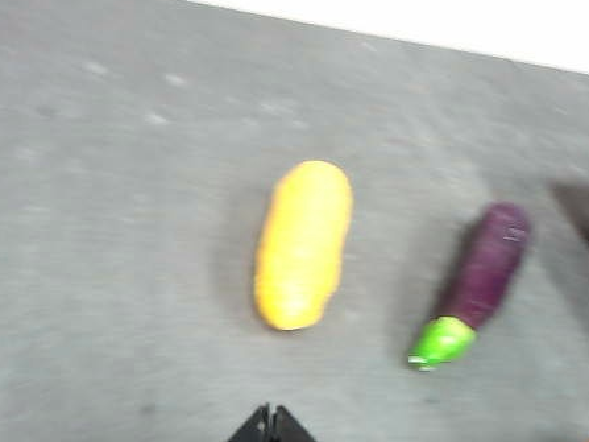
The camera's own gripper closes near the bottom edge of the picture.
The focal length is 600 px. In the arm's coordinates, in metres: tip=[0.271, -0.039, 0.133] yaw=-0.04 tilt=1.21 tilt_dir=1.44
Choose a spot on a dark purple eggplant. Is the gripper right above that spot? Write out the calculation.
Dark purple eggplant: pixel (478, 276)
Going straight down, the gripper lands: below the image
Gap right in the image ≈ 0.144 m
Gap up in the image ≈ 0.189 m
Image right, in the arm's axes = (cos(yaw), sin(yaw)) = (cos(-0.04), sin(-0.04)) = (0.999, -0.040)
Image up, in the arm's axes = (-sin(yaw), cos(yaw)) = (0.040, 0.999)
Move = gap right * image right + gap up * image up = 0.144 * (0.999, -0.040) + 0.189 * (0.040, 0.999) = (0.151, 0.183) m
Target = tip + move = (0.271, -0.039) + (0.151, 0.183) = (0.422, 0.144) m
Length of the move = sqrt(0.151^2 + 0.183^2) = 0.237 m
Lined up (within 0.02 m)? 0.237 >= 0.02, so no
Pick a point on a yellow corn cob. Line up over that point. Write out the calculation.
Yellow corn cob: pixel (303, 243)
Going straight down, the gripper lands: below the image
Gap right in the image ≈ 0.037 m
Gap up in the image ≈ 0.183 m
Image right, in the arm's axes = (cos(yaw), sin(yaw)) = (cos(-0.04), sin(-0.04)) = (0.999, -0.040)
Image up, in the arm's axes = (-sin(yaw), cos(yaw)) = (0.040, 0.999)
Move = gap right * image right + gap up * image up = 0.037 * (0.999, -0.040) + 0.183 * (0.040, 0.999) = (0.044, 0.181) m
Target = tip + move = (0.271, -0.039) + (0.044, 0.181) = (0.315, 0.142) m
Length of the move = sqrt(0.044^2 + 0.181^2) = 0.186 m
Lined up before the move (within 0.02 m)? 0.186 >= 0.02, so no
